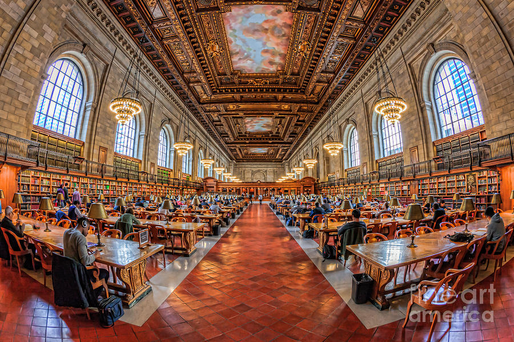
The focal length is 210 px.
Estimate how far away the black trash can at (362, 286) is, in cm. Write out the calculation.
Endpoints: (362, 273), (362, 304)
Physical size ≈ 37.7 cm
Size in the image = 304 - 273 = 31 px
Depth = focal length × physical size / size in the image = 210 × 37.7 / 31 = 255.4 cm
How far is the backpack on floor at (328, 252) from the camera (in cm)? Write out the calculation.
Endpoints: (328, 244), (328, 259)
Physical size ≈ 30.7 cm
Size in the image = 259 - 244 = 15 px
Depth = focal length × physical size / size in the image = 210 × 30.7 / 15 = 429.8 cm
